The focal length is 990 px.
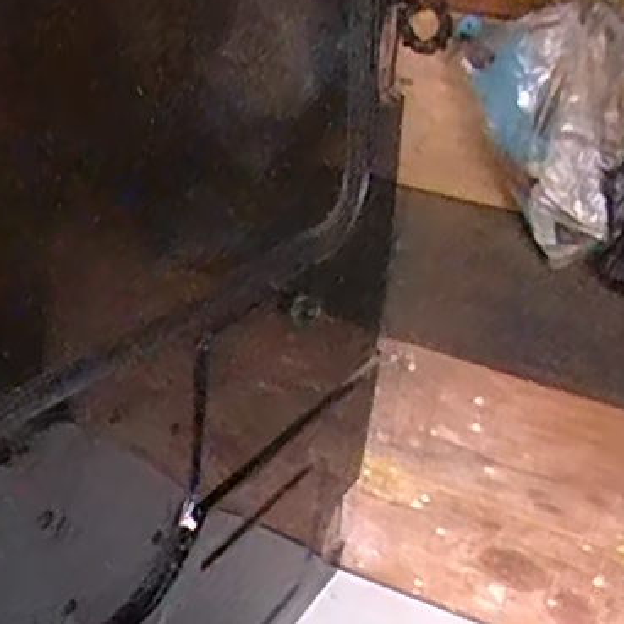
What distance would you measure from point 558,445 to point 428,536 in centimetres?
22.8

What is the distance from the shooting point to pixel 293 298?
114.3 centimetres

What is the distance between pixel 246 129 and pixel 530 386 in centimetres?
42.5

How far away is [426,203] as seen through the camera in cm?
109.3

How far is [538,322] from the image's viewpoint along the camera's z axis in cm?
110.3

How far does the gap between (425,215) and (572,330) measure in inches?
8.12

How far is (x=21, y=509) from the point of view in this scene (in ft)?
2.735

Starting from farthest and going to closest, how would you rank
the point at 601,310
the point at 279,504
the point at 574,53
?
the point at 279,504 → the point at 601,310 → the point at 574,53

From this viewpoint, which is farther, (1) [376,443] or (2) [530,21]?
(1) [376,443]

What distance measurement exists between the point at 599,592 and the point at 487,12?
656 millimetres

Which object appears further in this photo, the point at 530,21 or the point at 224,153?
the point at 224,153

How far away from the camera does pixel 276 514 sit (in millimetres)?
1272

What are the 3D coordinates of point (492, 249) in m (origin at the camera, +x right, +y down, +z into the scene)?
(0.196, -0.068, 1.067)

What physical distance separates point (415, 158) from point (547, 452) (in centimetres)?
35.6

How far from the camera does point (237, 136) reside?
1.128m

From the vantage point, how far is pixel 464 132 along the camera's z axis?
99.4 cm

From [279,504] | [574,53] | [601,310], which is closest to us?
[574,53]

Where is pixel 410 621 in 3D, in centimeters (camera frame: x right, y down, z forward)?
(12.6, 39.9, 124.8)

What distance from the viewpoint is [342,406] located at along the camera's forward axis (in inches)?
47.06

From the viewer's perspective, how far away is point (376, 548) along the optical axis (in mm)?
1248

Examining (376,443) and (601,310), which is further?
(376,443)

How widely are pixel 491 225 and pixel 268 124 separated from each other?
26.7cm

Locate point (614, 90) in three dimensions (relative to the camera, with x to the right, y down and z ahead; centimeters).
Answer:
(27.9, -20.4, 91.4)
